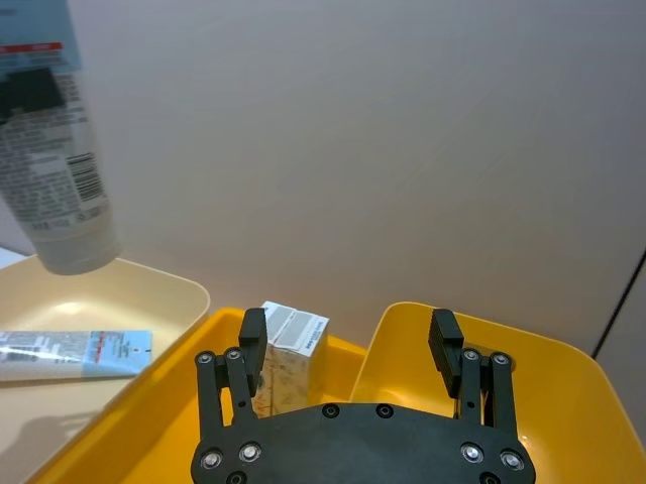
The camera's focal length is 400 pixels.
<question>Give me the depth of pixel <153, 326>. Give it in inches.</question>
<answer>approx. 20 inches</answer>
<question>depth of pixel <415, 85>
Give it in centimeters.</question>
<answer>approx. 35 centimeters</answer>
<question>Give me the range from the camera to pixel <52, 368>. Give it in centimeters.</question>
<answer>approx. 40 centimeters</answer>
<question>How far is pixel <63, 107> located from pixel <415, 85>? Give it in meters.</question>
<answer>approx. 0.27 meters</answer>
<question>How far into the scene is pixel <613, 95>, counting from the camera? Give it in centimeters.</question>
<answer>approx. 31 centimeters</answer>
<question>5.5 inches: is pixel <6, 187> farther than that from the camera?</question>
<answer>yep</answer>
